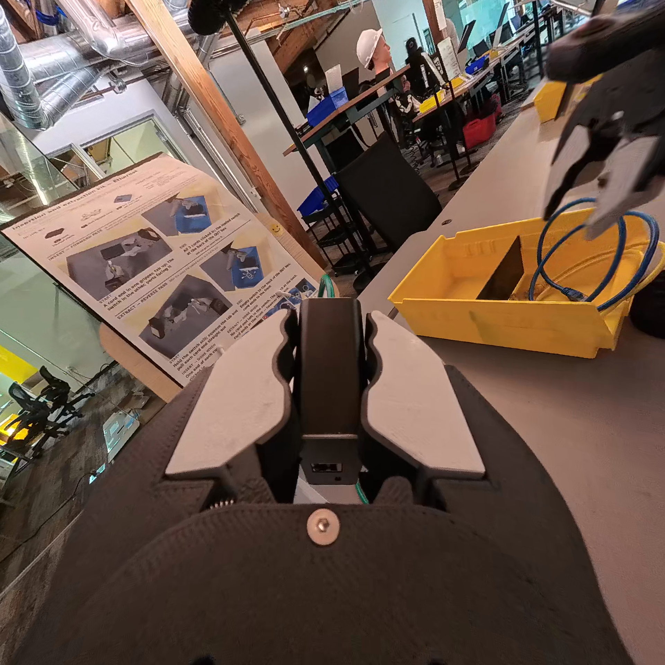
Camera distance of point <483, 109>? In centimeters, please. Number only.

395.1

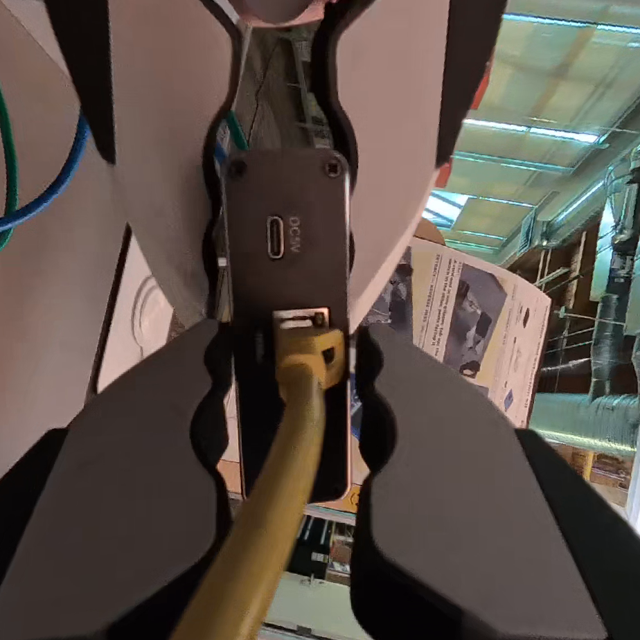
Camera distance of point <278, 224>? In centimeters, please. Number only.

12.4

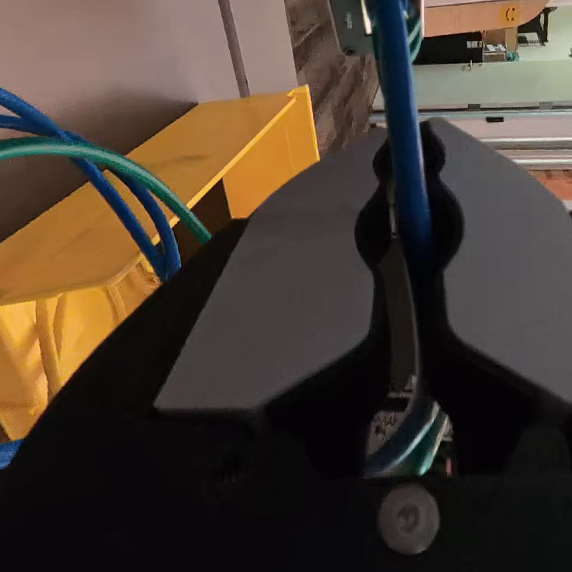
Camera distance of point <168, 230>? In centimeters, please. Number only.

29.9

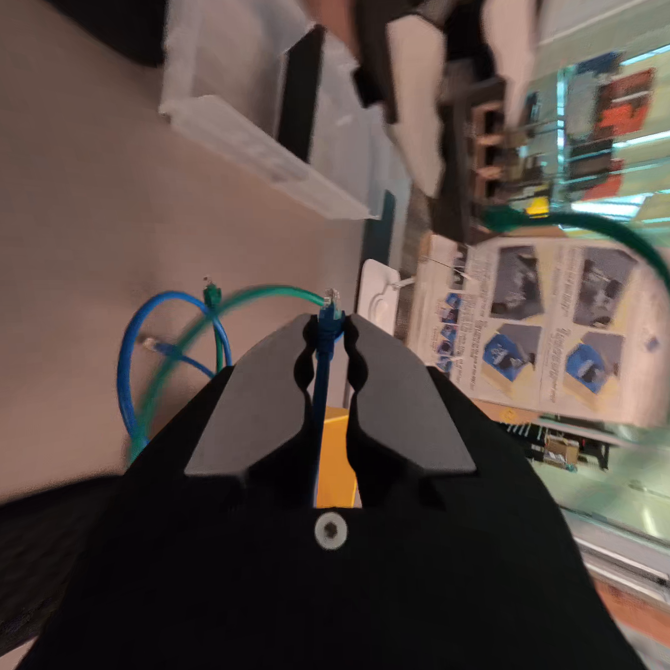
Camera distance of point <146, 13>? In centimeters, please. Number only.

26.1

